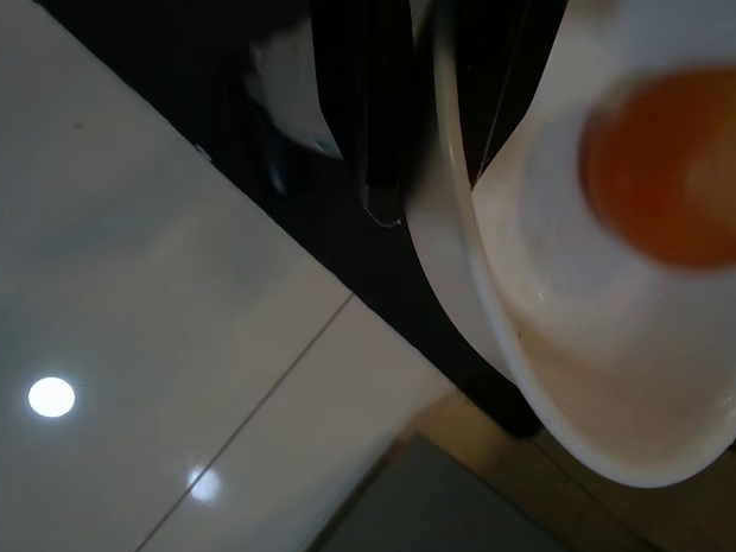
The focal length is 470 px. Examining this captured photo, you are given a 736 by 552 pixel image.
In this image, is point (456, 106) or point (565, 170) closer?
point (456, 106)

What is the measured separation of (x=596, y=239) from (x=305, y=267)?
1.686 ft

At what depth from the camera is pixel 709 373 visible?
117 mm

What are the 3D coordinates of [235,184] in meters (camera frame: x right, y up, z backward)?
(-0.159, 0.110, -0.569)

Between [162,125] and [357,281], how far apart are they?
0.31m

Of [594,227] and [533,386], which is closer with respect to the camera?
[533,386]

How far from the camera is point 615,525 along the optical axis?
0.87 metres

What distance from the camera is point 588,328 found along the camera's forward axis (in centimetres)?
13.2

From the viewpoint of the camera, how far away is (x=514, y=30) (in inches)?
2.60

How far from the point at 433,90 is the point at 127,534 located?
69.2 cm

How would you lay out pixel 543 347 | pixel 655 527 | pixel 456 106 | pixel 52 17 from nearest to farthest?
pixel 456 106, pixel 543 347, pixel 52 17, pixel 655 527

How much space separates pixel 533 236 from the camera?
130 mm

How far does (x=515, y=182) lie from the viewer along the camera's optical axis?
4.98 inches

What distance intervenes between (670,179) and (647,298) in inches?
1.43

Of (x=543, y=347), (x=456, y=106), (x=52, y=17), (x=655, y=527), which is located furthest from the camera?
(x=655, y=527)

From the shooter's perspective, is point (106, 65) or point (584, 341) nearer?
point (584, 341)

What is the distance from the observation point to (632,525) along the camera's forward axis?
0.88 m

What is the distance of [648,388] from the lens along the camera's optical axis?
4.66 inches

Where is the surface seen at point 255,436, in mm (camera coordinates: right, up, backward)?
(-150, -215, -628)

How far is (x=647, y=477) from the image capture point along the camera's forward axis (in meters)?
0.09

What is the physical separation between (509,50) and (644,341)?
0.10 m

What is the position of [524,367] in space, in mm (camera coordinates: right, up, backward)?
(24, -14, -72)

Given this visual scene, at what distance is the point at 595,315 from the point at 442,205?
83mm
